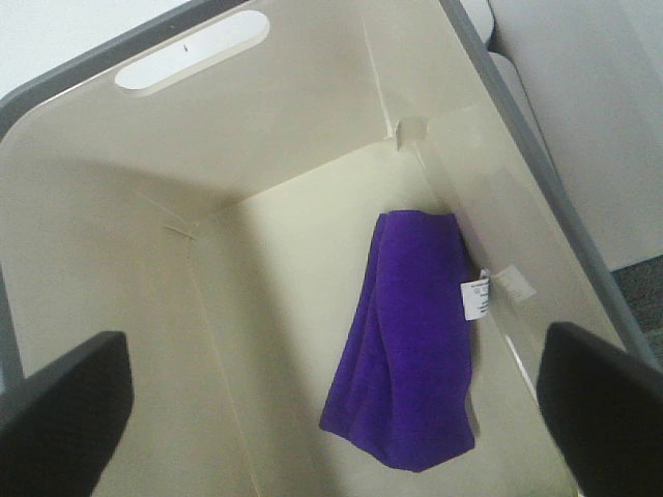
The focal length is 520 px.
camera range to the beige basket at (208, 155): 35.7 cm
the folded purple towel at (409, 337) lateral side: right
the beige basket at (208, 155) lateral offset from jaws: 7.9 cm to the left
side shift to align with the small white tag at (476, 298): 10.3 cm to the right
